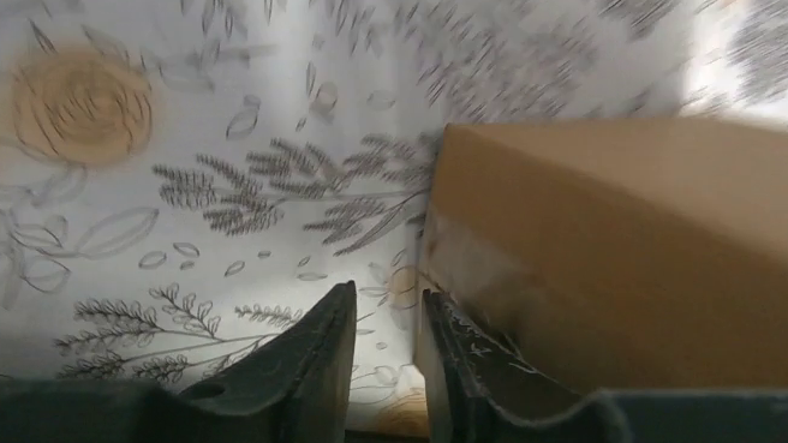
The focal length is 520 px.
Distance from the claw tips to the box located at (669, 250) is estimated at 7.8 centimetres.
